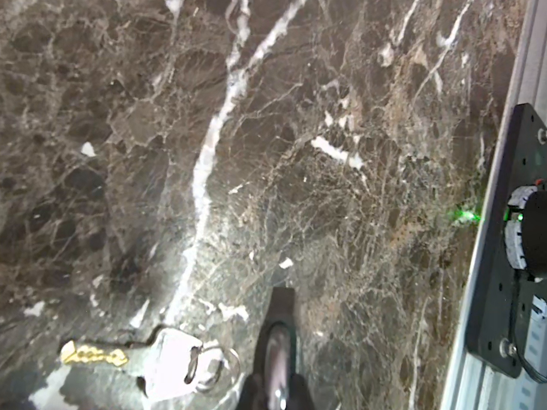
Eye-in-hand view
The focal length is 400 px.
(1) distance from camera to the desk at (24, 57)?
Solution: Approx. 13.0 centimetres.
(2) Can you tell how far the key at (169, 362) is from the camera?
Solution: Approx. 16.2 centimetres.
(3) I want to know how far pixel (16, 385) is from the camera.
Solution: Approx. 13.4 centimetres.
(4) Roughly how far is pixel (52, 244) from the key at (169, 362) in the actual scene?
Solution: Approx. 6.1 centimetres.
